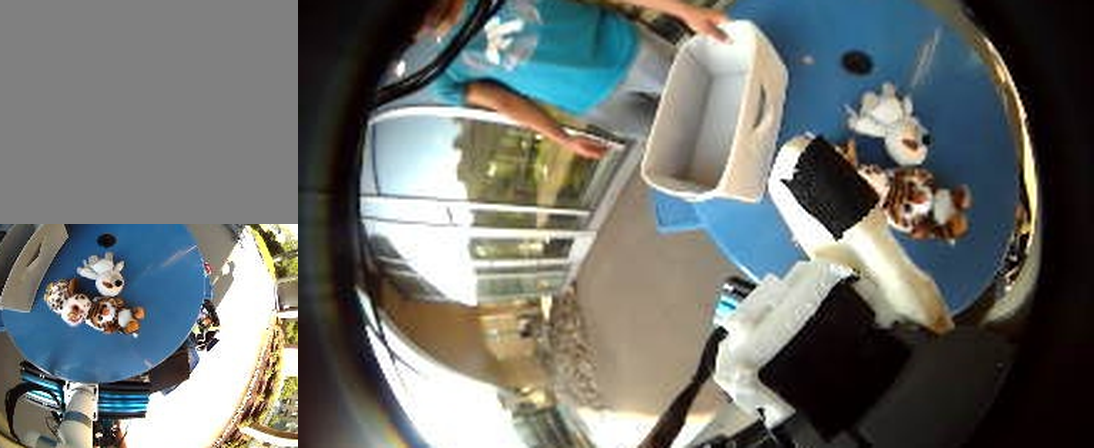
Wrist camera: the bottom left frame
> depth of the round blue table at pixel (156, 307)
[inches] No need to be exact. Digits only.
16
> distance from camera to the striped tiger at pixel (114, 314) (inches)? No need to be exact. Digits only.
12
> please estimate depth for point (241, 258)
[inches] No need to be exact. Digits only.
86
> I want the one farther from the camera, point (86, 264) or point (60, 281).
point (86, 264)
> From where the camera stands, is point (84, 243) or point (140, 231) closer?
point (84, 243)
